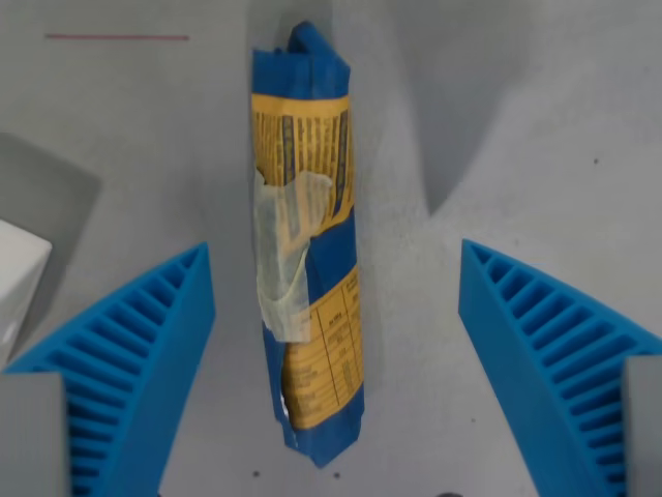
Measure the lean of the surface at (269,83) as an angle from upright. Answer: 40°
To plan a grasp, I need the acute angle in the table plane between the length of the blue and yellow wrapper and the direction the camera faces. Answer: 4°
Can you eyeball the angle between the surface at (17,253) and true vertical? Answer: 1°
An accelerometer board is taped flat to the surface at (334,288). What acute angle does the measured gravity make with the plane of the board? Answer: 39°
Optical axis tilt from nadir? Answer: 26°
